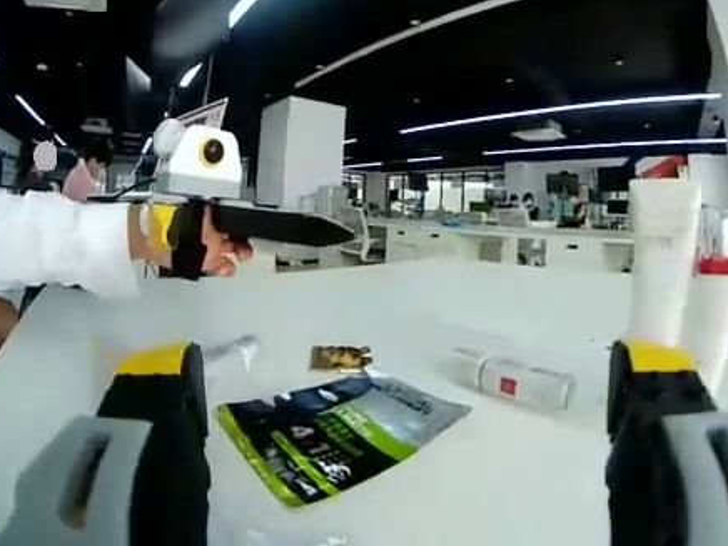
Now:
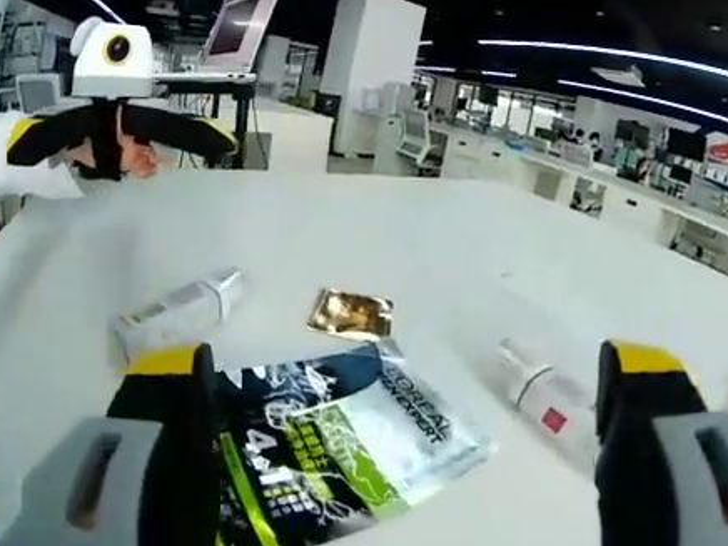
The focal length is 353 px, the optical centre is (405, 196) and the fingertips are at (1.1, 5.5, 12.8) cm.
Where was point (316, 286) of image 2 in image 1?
[310, 345]
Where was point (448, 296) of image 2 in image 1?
[412, 338]
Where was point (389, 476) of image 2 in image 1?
[397, 437]
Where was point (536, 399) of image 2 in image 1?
[492, 377]
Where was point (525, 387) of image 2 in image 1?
[480, 372]
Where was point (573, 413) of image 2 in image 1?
[520, 375]
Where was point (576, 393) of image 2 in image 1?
[521, 365]
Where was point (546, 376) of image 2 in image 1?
[495, 360]
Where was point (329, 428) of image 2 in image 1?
[347, 417]
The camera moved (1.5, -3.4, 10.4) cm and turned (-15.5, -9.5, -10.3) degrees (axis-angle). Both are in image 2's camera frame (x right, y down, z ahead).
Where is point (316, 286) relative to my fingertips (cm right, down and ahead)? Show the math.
Same point in image 1: (310, 345)
Lens distortion: too large to triangulate
Depth by eye ≈ 31.2 cm
Right of the camera ≈ -8.2 cm
Down from the camera ≈ 8.3 cm
From the fingertips = (right, down, depth) - fingertips = (-8.2, 8.3, 31.2) - (1.1, 5.5, 12.8) = (-9.3, 2.8, 18.4) cm
Would closing now pinch that exact spot? no
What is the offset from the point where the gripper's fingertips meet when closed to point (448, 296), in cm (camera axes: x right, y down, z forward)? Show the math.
Same point in image 1: (412, 338)
Lens distortion: too large to triangulate
Depth by eye ≈ 34.1 cm
Right of the camera ≈ 4.3 cm
Down from the camera ≈ 10.0 cm
From the fingertips = (right, down, depth) - fingertips = (4.3, 10.0, 34.1) - (1.1, 5.5, 12.8) = (3.2, 4.5, 21.3) cm
Would closing now pinch that exact spot? no
